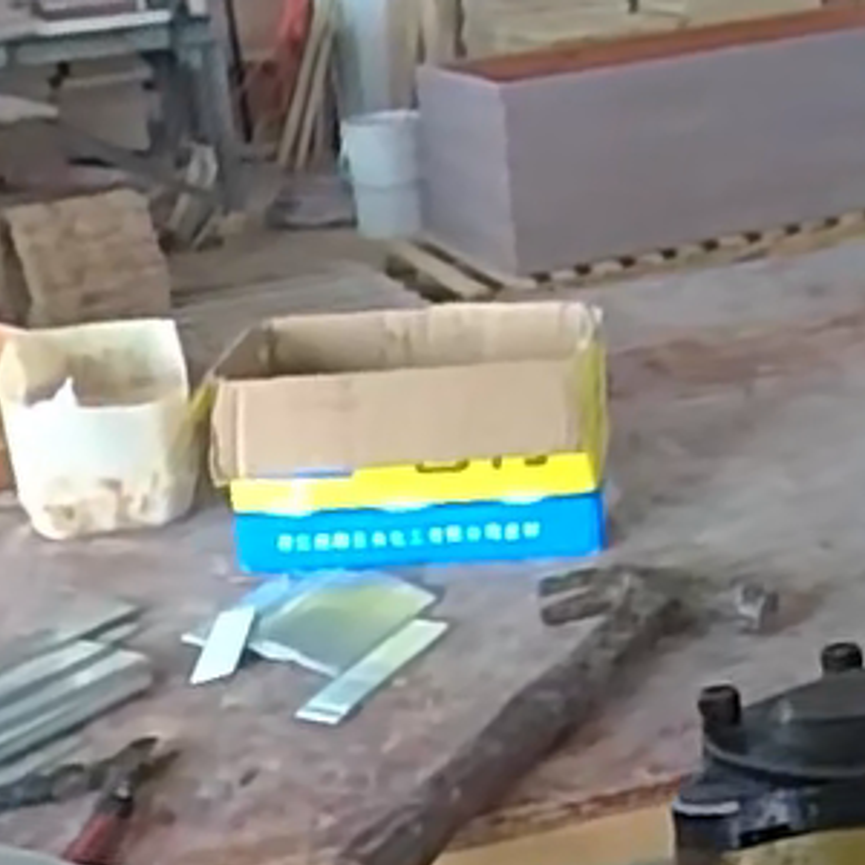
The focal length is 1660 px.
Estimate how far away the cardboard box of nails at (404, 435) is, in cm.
113.4
